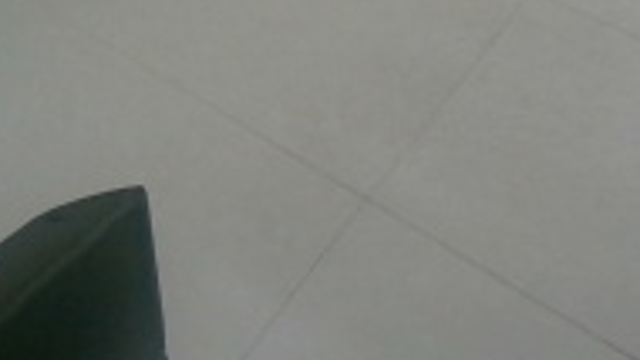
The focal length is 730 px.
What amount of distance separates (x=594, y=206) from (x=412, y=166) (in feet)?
0.176

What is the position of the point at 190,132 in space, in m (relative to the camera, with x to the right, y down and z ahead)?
(-0.039, -0.015, 0.237)

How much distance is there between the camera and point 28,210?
23.6cm

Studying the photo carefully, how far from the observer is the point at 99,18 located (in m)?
0.269

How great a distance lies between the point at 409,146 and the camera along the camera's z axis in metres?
0.218

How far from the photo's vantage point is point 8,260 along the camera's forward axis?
81 millimetres

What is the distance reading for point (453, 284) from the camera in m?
0.194

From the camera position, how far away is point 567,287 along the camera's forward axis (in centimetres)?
18.6

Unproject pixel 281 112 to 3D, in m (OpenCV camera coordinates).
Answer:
(-0.011, -0.021, 0.233)

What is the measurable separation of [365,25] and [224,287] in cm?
9.7

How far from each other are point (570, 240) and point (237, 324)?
0.304 feet

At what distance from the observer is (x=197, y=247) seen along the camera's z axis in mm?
217

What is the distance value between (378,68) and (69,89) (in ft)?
0.334

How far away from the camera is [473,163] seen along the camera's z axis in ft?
0.689

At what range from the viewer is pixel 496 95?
0.219 meters

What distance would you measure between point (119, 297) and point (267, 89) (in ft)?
0.515

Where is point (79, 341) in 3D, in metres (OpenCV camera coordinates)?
(-0.024, 0.017, 0.081)

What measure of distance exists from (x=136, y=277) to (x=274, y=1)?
180 mm
